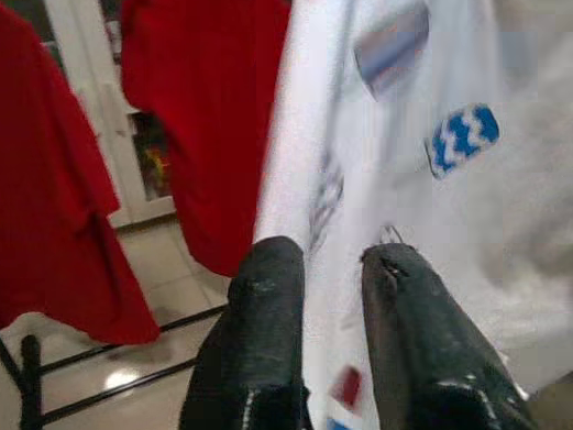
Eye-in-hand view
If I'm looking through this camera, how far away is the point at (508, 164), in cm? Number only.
28.0

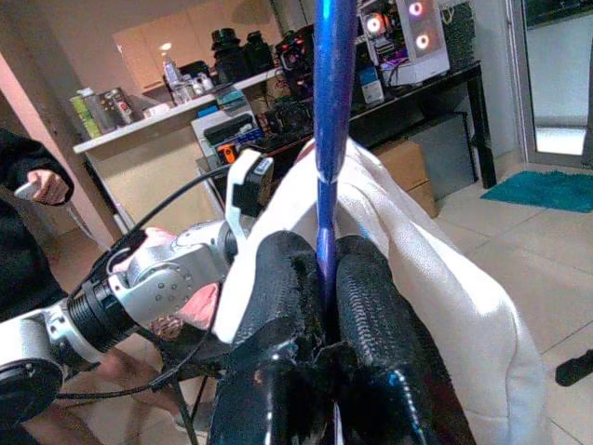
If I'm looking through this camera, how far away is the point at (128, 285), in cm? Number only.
33.8

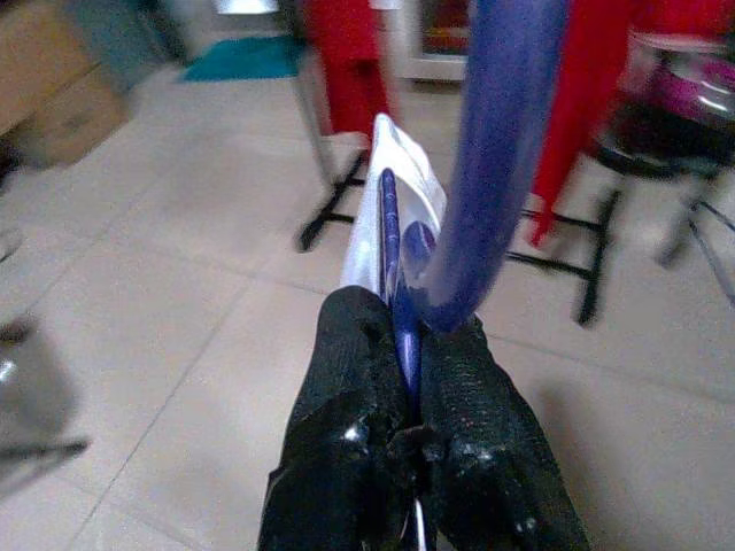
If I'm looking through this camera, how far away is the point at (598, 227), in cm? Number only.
99.0

